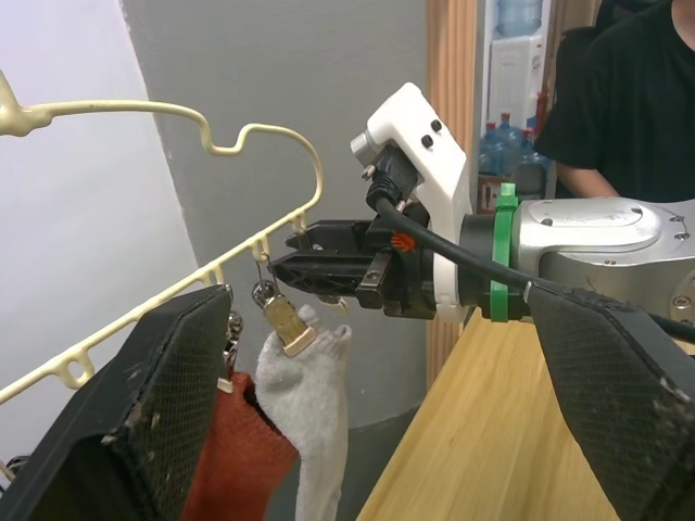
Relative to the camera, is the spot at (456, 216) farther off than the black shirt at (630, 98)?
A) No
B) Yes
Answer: A
